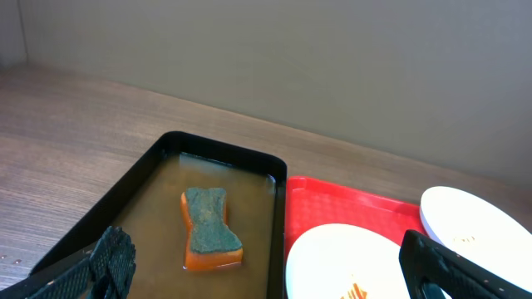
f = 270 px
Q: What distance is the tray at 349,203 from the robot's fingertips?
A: I'd put it at 35.4 cm.
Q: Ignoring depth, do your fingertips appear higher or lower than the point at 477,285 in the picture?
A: The fingertips are higher in the picture.
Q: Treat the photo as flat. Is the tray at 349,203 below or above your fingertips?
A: In the photo, the tray at 349,203 is above the fingertips.
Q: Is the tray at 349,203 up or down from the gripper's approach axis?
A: Move down.
